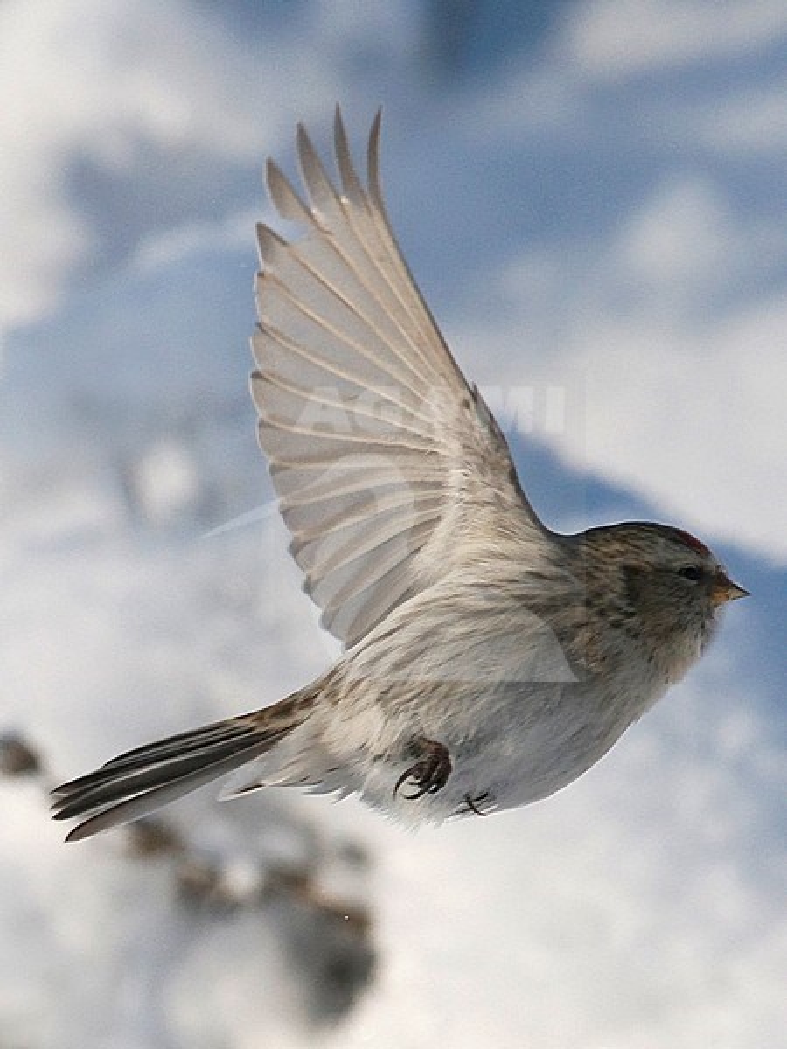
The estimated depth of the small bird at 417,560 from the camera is 38 centimetres.
